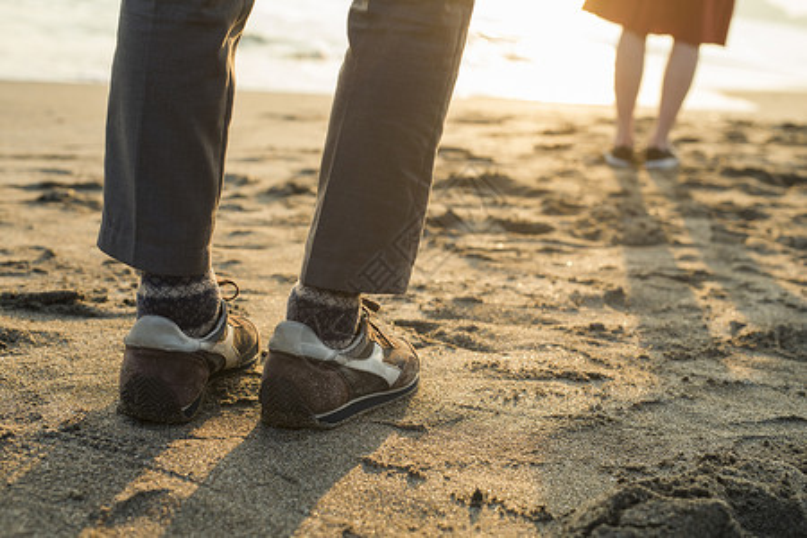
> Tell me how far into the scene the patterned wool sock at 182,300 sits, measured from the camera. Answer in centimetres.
159.6 centimetres
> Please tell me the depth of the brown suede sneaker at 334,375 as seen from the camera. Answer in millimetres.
1630 millimetres
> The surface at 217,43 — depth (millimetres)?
1493 millimetres
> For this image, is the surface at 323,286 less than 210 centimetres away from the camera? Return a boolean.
True
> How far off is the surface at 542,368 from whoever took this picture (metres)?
1.875 metres
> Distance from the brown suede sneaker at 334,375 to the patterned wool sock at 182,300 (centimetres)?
21.2 centimetres
